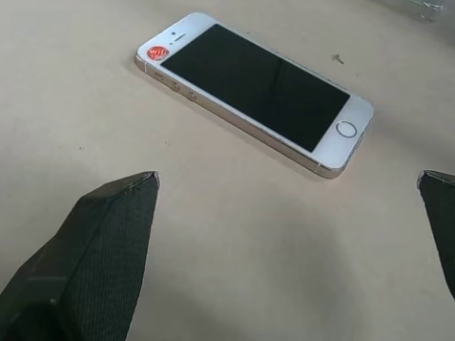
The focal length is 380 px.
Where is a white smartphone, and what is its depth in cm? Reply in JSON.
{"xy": [253, 87], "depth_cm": 18.7}
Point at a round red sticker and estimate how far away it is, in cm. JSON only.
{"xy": [157, 52], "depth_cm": 18.9}
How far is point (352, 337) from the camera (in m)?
0.12
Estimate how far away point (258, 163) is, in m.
0.16
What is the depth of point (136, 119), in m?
0.17
